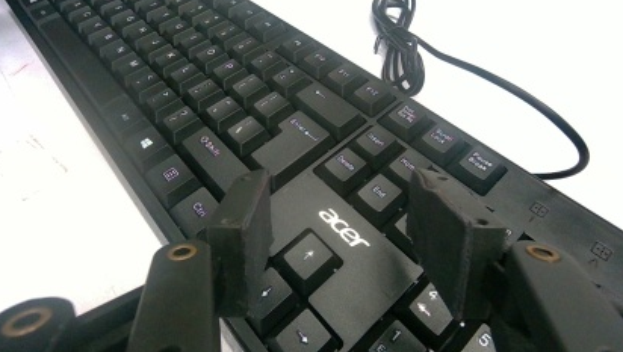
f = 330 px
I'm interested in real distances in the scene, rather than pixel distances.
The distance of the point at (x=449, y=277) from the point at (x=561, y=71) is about 20.0 cm.
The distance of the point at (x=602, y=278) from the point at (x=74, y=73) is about 26.6 cm.
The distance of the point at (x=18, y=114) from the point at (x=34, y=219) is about 8.4 cm.
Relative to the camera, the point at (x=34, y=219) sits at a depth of 15.2 cm.
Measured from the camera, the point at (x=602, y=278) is 11.2 cm away.
